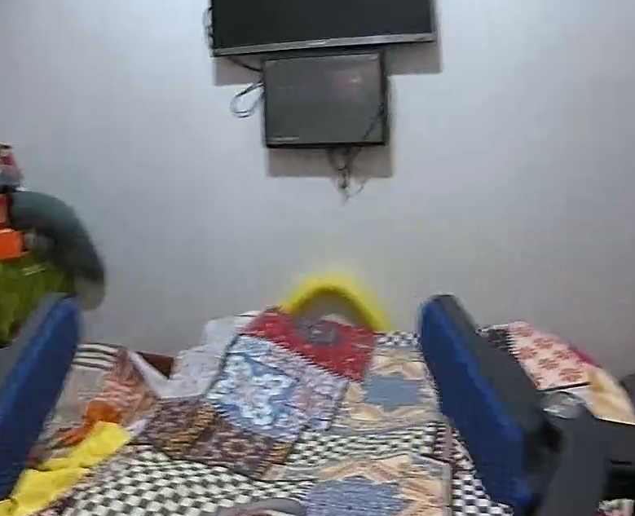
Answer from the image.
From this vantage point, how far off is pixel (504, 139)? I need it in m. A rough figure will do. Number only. 1.5
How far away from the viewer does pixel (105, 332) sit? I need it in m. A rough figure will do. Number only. 2.0
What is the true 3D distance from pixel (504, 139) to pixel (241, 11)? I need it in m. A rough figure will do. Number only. 0.9
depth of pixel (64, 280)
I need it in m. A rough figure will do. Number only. 1.8
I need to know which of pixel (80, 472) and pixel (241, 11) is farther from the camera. pixel (241, 11)
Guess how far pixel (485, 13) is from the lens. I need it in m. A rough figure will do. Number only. 1.4
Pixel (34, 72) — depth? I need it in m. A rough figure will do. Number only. 1.8
